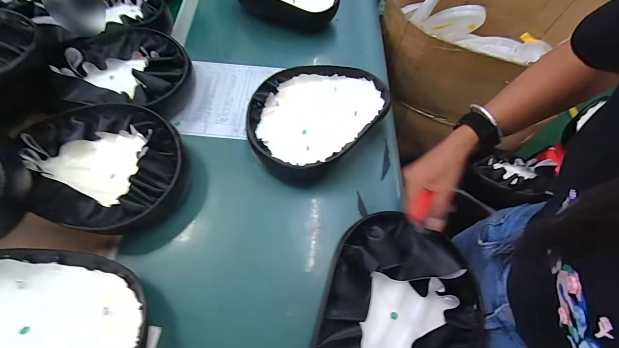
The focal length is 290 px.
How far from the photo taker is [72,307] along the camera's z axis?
1.261ft

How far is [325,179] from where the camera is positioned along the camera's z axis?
528 mm

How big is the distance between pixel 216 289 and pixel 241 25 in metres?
0.69

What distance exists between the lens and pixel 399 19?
0.73 m

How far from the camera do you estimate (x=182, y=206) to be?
522 millimetres

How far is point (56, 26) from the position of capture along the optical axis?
62.0cm

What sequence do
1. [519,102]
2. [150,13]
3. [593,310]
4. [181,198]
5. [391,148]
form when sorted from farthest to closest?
[150,13] > [391,148] > [181,198] > [519,102] > [593,310]

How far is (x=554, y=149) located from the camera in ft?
2.93

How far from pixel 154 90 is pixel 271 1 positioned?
1.158 ft

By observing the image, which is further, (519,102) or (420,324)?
(420,324)

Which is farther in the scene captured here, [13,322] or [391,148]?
[391,148]

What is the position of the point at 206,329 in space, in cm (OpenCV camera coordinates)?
(-15.9, 24.1, 44.4)

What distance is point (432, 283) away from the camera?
408 millimetres

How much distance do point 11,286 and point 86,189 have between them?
0.509 feet

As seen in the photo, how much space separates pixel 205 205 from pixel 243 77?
1.037 ft

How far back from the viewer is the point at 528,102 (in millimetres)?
351

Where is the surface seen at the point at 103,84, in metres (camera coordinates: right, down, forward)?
(-0.415, -0.180, 0.575)

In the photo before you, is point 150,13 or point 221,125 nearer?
point 221,125

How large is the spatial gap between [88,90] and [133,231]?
0.30m

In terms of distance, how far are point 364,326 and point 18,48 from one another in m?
0.75

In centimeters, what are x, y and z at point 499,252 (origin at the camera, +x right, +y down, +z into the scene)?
(25.6, 10.6, 38.7)

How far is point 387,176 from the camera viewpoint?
0.57m

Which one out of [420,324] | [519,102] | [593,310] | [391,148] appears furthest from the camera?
[391,148]
